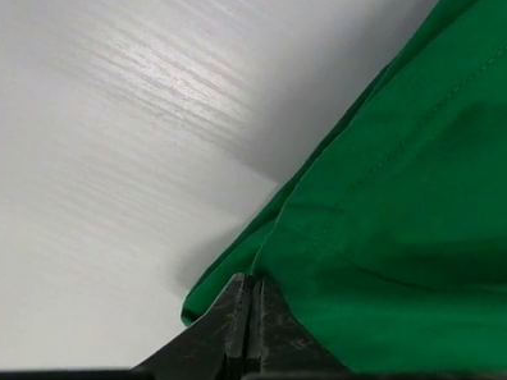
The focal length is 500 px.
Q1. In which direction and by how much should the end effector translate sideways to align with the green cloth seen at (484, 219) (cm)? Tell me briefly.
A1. Probably 8.0 centimetres to the right.

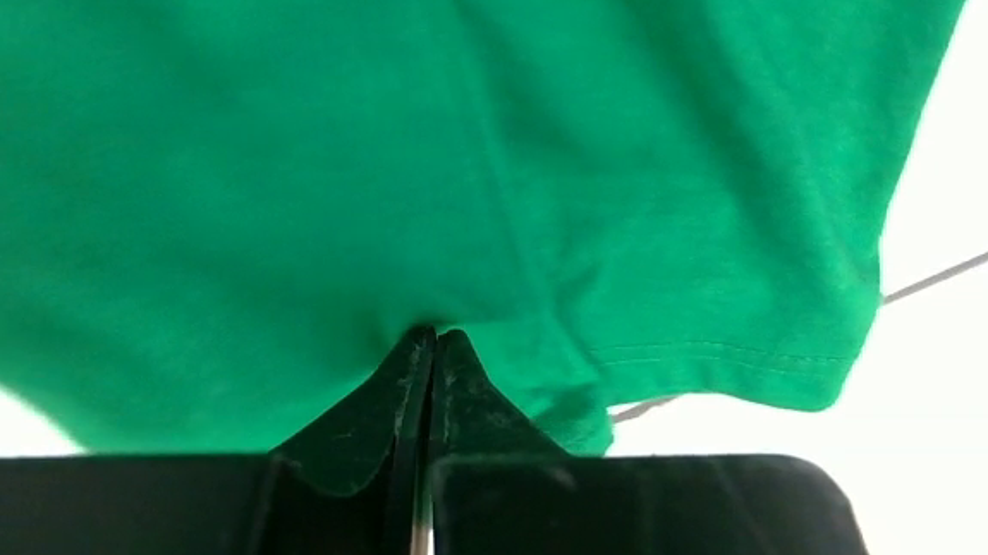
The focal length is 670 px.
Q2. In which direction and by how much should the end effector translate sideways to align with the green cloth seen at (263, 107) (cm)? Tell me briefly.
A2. Probably 2.9 centimetres to the left.

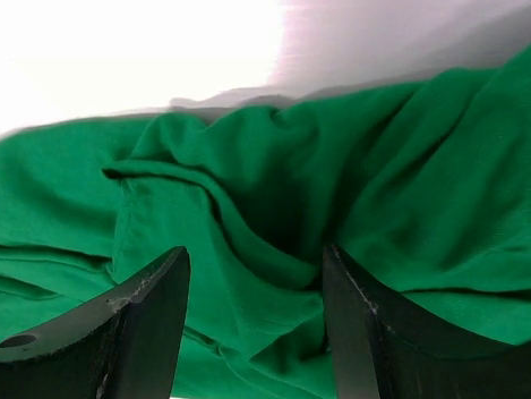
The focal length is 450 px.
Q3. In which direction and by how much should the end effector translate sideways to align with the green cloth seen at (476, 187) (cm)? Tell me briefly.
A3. Probably 6.0 centimetres to the right.

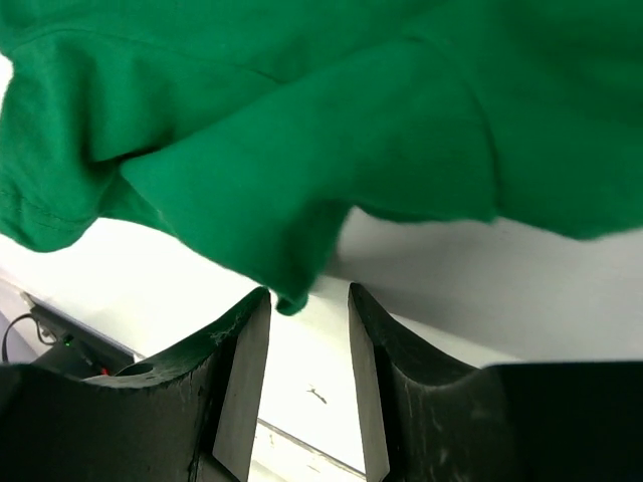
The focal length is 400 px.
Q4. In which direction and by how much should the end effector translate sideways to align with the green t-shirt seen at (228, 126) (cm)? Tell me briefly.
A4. Probably 2.4 centimetres to the left.

